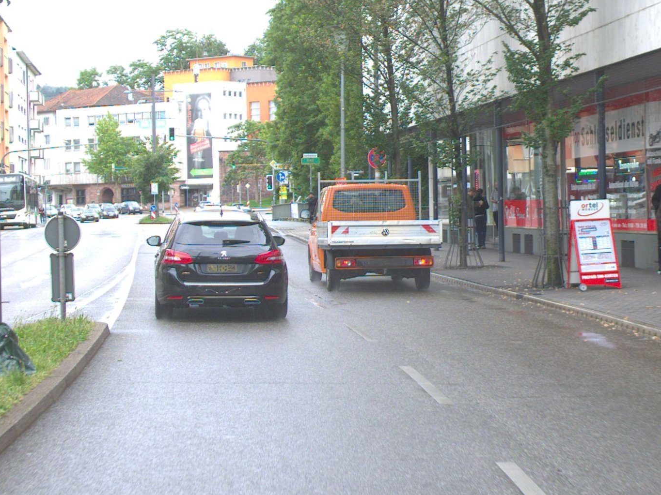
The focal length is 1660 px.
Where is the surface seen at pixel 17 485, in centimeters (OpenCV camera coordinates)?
(-170, 129, 906)

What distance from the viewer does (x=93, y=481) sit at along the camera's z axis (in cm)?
938

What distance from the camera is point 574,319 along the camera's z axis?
865 inches

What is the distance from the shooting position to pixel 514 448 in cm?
1069

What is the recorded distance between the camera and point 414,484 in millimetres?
9176

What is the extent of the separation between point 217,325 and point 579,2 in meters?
13.4

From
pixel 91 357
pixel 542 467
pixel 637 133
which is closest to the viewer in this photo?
pixel 542 467

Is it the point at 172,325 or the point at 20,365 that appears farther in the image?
the point at 172,325

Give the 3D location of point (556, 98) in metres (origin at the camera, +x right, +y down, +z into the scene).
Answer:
(3.80, -2.49, 27.87)

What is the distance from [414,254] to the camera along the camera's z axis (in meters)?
30.5

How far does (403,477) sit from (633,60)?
64.8 feet

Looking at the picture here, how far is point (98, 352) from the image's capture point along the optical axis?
1611cm

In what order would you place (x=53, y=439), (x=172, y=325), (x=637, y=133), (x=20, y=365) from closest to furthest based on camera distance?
(x=53, y=439), (x=20, y=365), (x=172, y=325), (x=637, y=133)

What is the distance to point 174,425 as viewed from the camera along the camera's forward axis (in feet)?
37.7

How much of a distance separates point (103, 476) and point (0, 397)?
8.18 ft

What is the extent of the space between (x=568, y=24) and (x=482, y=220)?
37.0ft

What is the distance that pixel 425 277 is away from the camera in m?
29.5

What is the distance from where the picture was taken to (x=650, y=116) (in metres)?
32.9

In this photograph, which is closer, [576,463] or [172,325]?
[576,463]

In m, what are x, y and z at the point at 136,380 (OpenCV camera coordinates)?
(-1.71, 1.17, 14.65)

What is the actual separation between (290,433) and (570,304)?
13232 mm

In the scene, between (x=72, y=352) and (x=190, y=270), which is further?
(x=190, y=270)

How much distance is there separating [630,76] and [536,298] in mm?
4644
